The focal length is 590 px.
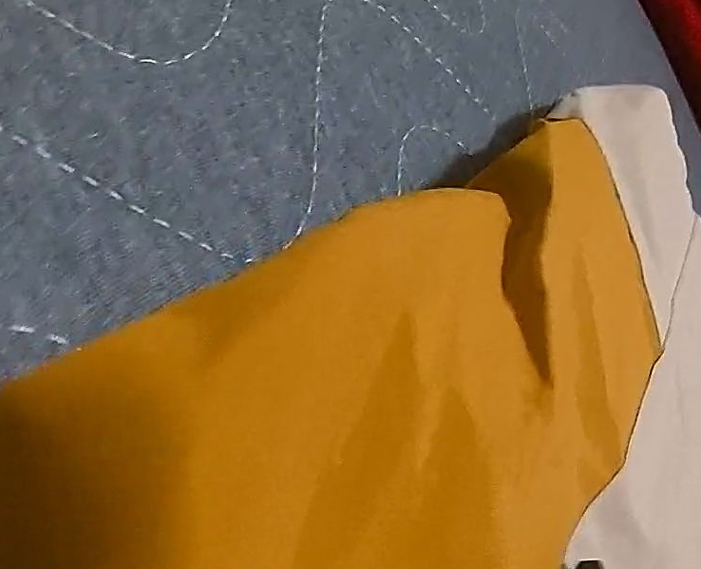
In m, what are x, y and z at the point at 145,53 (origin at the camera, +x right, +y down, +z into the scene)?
(-0.059, -0.067, 0.150)

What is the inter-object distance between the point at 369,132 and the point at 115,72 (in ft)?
0.31

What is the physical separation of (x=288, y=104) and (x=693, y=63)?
59.5 centimetres

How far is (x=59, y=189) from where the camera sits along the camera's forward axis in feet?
0.41

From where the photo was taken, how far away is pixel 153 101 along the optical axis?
0.486 ft

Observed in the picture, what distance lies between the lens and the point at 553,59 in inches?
13.46

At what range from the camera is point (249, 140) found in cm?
16.6

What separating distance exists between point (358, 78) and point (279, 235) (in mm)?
81

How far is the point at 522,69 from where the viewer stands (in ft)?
1.01

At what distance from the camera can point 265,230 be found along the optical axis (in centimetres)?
16.2

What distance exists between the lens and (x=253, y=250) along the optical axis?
157 mm

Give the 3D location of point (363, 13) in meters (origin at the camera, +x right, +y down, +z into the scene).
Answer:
(0.001, -0.114, 0.226)

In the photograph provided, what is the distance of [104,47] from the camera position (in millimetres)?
142

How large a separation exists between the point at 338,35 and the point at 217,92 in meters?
0.07

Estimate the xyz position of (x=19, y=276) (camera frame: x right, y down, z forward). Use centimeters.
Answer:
(-7.3, -0.6, 11.4)

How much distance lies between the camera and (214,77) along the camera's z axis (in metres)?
0.16

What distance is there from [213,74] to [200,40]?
0.01 metres

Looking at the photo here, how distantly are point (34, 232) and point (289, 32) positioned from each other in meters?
0.11
